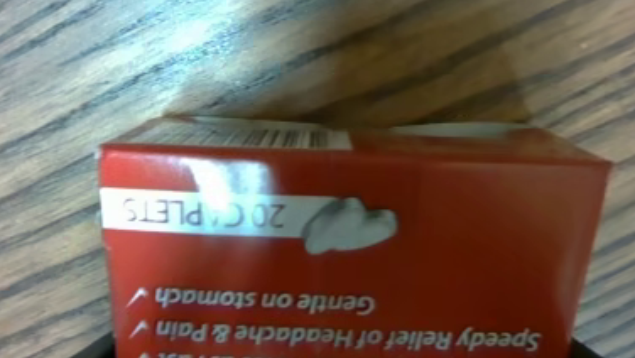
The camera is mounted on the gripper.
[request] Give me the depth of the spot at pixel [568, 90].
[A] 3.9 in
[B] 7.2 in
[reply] [A] 3.9 in
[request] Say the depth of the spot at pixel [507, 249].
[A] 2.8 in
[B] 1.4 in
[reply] [A] 2.8 in
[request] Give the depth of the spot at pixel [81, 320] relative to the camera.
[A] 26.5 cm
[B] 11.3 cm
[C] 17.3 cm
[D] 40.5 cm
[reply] [B] 11.3 cm
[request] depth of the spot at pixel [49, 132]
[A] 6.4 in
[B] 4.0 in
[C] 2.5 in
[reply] [B] 4.0 in
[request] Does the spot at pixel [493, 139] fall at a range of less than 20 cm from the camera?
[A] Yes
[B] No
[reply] [A] Yes
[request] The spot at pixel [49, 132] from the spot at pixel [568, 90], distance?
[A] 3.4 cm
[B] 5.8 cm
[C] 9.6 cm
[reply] [C] 9.6 cm
